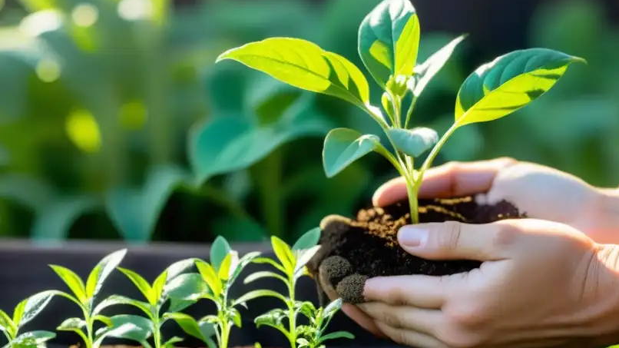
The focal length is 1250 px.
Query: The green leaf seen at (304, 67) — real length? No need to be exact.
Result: 89 millimetres.
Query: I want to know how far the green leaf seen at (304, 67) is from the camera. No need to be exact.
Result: 751 millimetres.
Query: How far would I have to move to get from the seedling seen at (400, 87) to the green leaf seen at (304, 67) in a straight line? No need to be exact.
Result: 67 millimetres.
